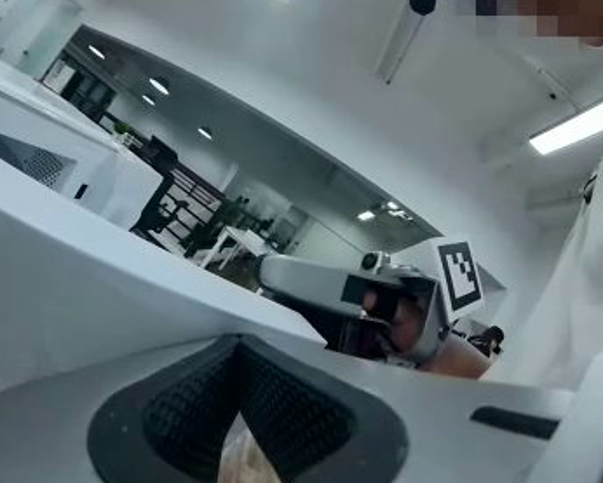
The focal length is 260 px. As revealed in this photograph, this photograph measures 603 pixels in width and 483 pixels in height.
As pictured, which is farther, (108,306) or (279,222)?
(279,222)

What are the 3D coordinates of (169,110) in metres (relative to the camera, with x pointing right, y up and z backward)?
(-2.361, 2.422, -4.050)

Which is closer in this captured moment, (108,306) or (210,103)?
(108,306)

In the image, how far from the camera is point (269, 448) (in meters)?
0.089

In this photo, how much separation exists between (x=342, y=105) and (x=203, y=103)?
258.6 centimetres

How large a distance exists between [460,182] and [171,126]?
15.456ft

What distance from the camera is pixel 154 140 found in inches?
68.81

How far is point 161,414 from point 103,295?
4.9cm

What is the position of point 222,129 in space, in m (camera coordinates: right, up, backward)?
(-1.351, 1.977, -4.214)

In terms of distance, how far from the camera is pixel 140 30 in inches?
112.34

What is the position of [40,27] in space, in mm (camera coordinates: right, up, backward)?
(-4402, 3775, -2221)

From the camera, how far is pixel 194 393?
0.079 meters

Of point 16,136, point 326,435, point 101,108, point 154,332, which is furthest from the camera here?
point 101,108

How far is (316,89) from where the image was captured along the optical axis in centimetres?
305.0

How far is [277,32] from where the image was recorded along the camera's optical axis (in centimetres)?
285.6

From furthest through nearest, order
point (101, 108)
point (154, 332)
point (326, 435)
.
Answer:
point (101, 108) > point (154, 332) > point (326, 435)

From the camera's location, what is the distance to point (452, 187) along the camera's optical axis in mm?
3222

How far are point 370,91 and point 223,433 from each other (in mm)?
3624

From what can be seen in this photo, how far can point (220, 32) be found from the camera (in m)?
2.879

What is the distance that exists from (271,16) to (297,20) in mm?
368

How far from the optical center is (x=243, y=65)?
2997mm

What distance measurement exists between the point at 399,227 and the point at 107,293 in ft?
16.833
